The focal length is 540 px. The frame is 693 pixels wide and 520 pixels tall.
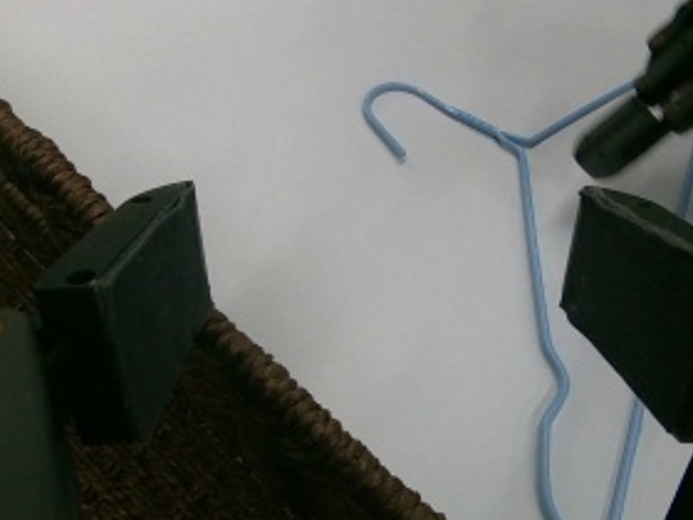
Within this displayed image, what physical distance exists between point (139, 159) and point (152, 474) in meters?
0.16

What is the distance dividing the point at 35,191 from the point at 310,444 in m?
0.10

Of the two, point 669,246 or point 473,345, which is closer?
point 669,246

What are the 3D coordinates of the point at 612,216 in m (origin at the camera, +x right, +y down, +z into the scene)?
(0.048, -0.008, 0.096)

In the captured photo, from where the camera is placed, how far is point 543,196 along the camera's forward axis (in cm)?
30.8

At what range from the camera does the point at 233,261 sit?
255 millimetres

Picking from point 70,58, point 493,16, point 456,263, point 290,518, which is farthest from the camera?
point 493,16

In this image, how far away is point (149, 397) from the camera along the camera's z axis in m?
0.08

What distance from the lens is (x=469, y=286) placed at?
26.7 centimetres

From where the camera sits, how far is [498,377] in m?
0.24

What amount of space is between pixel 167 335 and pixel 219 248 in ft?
0.55

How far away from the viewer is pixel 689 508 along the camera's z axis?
0.23 m

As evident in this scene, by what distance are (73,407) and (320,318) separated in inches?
6.73

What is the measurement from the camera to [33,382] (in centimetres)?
6.4

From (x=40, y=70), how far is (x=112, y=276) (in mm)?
287

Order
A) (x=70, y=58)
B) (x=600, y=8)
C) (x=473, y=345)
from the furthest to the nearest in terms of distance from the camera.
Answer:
(x=600, y=8), (x=70, y=58), (x=473, y=345)

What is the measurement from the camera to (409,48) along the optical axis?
0.36m

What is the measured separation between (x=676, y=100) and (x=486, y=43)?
158mm

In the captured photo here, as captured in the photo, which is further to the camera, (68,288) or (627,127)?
(627,127)

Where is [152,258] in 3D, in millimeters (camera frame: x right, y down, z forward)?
(-31, 0, 88)

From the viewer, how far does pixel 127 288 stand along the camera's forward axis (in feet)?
0.26

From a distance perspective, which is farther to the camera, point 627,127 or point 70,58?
point 70,58

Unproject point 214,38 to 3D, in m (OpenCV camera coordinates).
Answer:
(-0.082, -0.138, 0.338)
